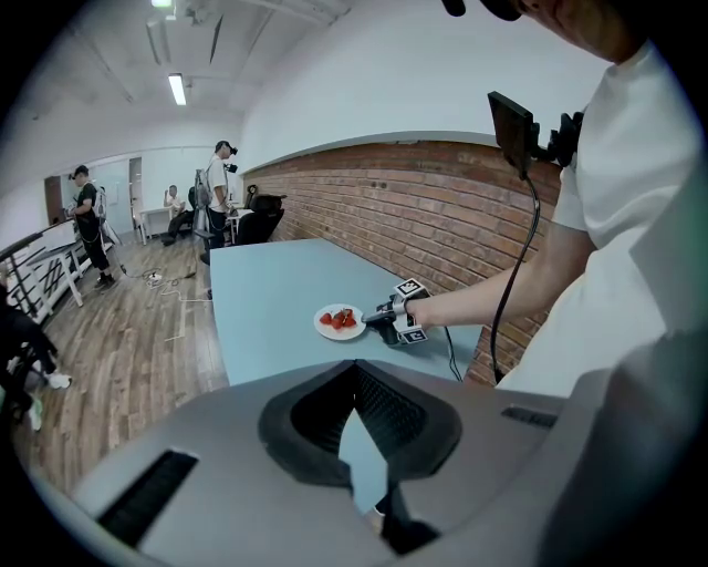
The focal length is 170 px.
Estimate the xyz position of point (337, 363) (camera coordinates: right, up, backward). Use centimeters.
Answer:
(-1.0, -5.3, -10.0)

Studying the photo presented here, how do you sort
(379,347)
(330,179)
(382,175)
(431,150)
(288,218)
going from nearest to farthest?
(379,347), (431,150), (382,175), (330,179), (288,218)

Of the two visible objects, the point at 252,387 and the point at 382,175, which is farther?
the point at 382,175

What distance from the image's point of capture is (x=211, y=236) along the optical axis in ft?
3.565

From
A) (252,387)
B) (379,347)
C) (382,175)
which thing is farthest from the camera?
(382,175)

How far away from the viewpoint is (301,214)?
146.6 cm

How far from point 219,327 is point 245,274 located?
313 millimetres

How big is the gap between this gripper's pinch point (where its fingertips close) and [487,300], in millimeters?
309

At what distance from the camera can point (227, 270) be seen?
62.5 cm

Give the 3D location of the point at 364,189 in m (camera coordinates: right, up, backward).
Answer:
(0.061, 0.528, -0.900)

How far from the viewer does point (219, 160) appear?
4.066 feet

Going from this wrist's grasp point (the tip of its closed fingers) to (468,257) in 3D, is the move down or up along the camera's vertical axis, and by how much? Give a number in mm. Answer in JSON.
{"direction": "up", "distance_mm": 147}

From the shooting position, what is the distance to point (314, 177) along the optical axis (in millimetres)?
1216

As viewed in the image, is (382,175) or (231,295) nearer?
(231,295)

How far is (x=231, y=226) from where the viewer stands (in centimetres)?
210.3

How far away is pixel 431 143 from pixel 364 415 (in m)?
0.904

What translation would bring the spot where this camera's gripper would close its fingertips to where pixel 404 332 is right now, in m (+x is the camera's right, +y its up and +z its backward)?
(0.107, -0.067, -0.256)

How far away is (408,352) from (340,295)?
1.031ft

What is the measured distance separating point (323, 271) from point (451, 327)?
580 millimetres

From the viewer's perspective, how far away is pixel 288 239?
1786 mm

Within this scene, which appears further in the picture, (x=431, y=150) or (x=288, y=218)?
(x=288, y=218)

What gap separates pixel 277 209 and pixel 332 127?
734mm

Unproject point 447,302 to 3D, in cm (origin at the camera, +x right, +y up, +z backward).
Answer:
(20.6, -4.9, -33.9)

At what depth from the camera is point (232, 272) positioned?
0.617 metres

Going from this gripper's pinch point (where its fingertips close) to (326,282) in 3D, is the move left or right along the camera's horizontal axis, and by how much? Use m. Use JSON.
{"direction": "left", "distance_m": 0.119}

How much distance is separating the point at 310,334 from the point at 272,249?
0.680m

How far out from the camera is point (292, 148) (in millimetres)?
1146
